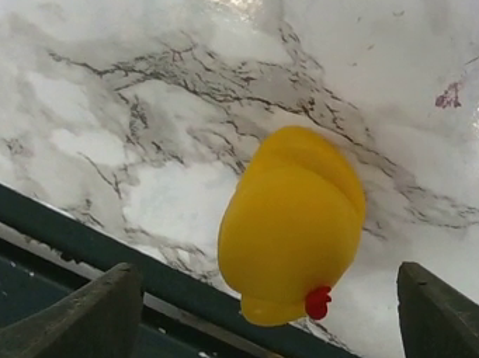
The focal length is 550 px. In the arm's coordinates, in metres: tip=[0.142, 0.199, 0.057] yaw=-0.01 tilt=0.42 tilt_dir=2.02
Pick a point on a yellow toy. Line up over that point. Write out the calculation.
Yellow toy: at (294, 215)
Where the gripper would land: (267, 276)
Offset right in the picture ≈ 0.007 m
Offset up in the picture ≈ 0.017 m
Picture right, in the arm's axes = (cos(yaw), sin(yaw)) = (cos(-0.01), sin(-0.01)) = (1.000, -0.010)
Picture up, in the arm's axes = (-sin(yaw), cos(yaw)) = (0.010, 1.000)
Move = offset right × picture right + offset up × picture up = 0.007 × (1.000, -0.010) + 0.017 × (0.010, 1.000) = (0.007, 0.017) m
Target = tip + move = (0.142, 0.199) + (0.007, 0.017) = (0.149, 0.216) m
Distance to move = √(0.007² + 0.017²) = 0.018 m
Lined up before the move (within 0.02 m)? 0.018 < 0.02, so yes
